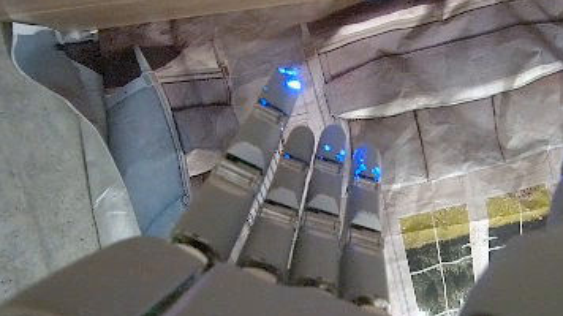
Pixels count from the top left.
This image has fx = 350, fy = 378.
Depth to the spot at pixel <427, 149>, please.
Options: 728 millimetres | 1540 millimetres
728 millimetres
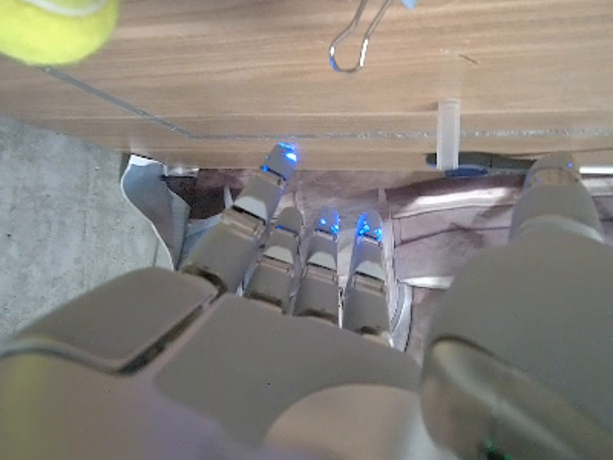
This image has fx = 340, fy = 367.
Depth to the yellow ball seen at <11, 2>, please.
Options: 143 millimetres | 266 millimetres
143 millimetres
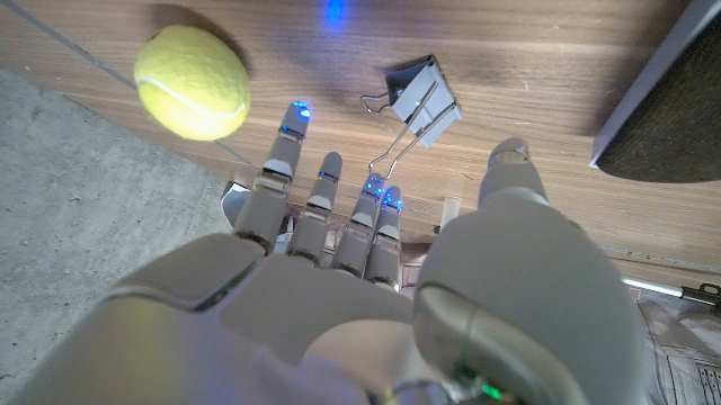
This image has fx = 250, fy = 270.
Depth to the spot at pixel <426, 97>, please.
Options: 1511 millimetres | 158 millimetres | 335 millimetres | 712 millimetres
158 millimetres
